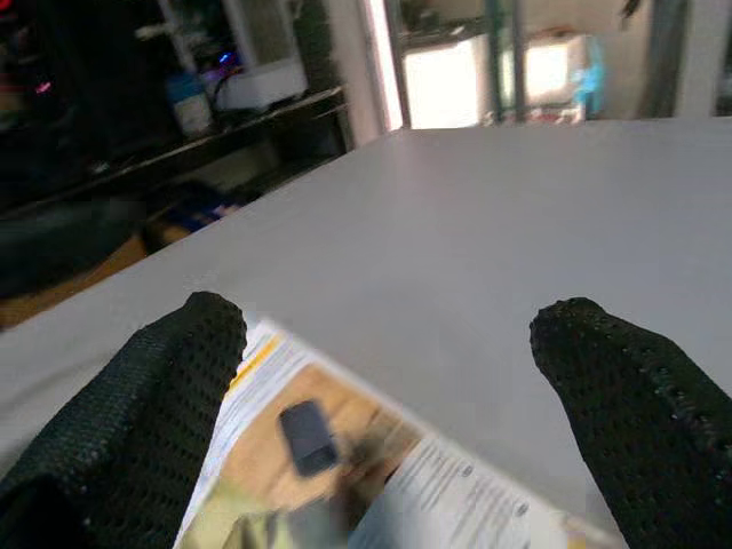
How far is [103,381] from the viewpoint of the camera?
6.6 centimetres

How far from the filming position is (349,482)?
0.551 ft

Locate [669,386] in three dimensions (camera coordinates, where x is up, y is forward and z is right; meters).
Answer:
(-0.016, 0.065, 0.043)

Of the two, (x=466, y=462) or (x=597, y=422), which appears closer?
(x=597, y=422)

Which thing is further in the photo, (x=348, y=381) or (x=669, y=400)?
(x=348, y=381)

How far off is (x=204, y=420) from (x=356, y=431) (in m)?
0.11

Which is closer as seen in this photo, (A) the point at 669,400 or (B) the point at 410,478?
(A) the point at 669,400

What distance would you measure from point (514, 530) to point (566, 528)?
0.71 inches

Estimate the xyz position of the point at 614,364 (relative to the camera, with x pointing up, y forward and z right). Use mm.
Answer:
(-15, 75, 40)

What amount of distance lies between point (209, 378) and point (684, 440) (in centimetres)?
7.4

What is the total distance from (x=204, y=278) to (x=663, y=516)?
1.318ft

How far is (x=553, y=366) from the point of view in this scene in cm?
9.6

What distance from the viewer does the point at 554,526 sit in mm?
158

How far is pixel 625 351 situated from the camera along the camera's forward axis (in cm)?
7.3

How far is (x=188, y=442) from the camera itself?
0.243 ft

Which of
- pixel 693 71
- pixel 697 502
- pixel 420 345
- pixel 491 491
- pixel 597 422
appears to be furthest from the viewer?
pixel 693 71

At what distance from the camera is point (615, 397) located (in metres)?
0.07

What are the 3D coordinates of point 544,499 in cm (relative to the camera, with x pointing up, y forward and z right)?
(-8.5, 17.0, 6.6)

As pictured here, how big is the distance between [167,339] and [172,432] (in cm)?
1.5

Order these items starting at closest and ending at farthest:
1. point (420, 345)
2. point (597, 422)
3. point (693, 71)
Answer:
1. point (597, 422)
2. point (420, 345)
3. point (693, 71)

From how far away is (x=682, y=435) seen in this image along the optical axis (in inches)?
2.39

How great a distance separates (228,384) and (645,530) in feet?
0.25

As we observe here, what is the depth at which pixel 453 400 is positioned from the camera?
221mm
